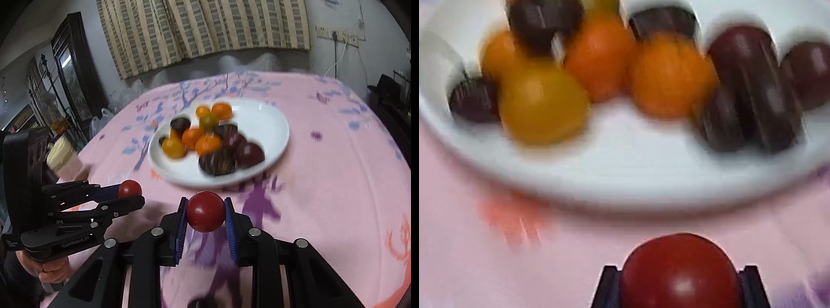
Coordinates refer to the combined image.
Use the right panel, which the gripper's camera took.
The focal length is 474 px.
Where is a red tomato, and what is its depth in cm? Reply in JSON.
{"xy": [681, 297], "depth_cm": 10.3}
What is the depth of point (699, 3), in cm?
31.5
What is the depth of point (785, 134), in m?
0.195
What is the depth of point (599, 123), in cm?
22.7
